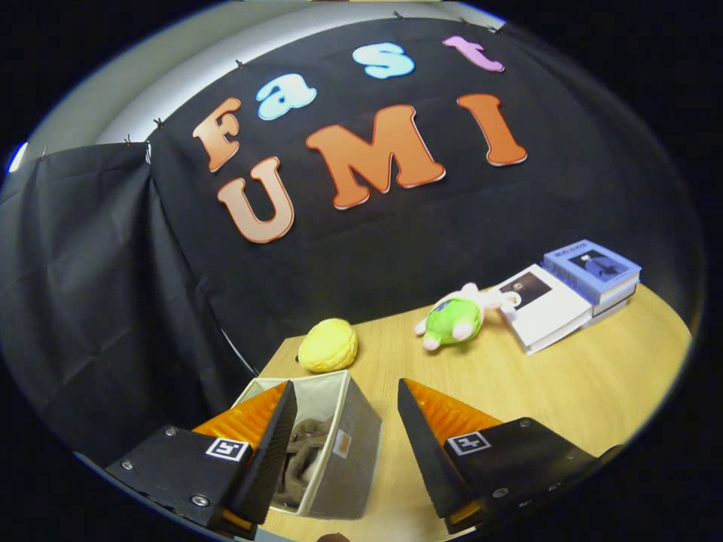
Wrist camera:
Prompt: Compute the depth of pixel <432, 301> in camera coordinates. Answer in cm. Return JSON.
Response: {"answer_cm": 77.0}

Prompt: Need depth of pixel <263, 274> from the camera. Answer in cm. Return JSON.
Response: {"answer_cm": 85.7}

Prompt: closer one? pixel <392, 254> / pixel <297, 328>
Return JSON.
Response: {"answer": "pixel <392, 254>"}

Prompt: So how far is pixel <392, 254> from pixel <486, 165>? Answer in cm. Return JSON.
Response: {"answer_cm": 42.9}

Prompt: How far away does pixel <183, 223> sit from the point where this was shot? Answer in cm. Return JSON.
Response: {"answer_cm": 83.0}

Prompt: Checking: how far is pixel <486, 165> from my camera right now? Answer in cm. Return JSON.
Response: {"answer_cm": 59.3}

